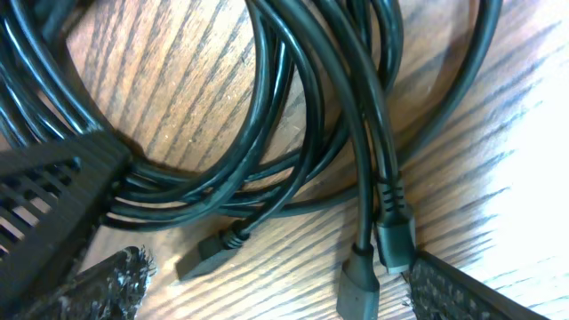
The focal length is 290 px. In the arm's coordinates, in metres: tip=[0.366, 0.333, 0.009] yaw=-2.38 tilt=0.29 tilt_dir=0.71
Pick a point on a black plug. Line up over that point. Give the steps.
Black plug: at (216, 249)
Spot straight below the gripper: (293, 234)
Offset right in the picture ~ -0.031 m
Offset up in the picture ~ -0.011 m
Picture right, in the arm's axes = (cos(yaw), sin(yaw)) = (cos(-2.38), sin(-2.38)) = (-0.724, -0.690)
Picture up, in the arm's axes = (-sin(yaw), cos(yaw)) = (0.690, -0.724)
Move = offset right * picture right + offset up * picture up = -0.031 * (-0.724, -0.690) + (-0.011) * (0.690, -0.724) = (0.015, 0.029) m
New position = tip + move = (0.366, 0.333) + (0.015, 0.029) = (0.381, 0.362) m
Distance to move = sqrt(0.015**2 + 0.029**2) = 0.033 m
Lined up before the move (within 0.02 m)? 0.033 >= 0.02, so no
